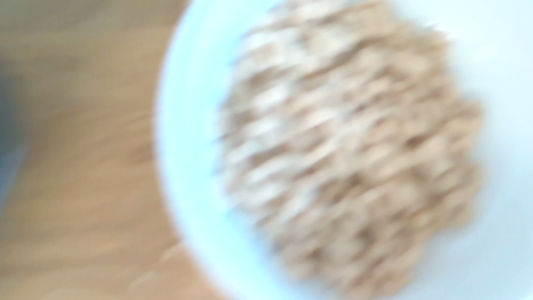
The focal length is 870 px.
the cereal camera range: 31.8 centimetres
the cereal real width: 9.6 centimetres
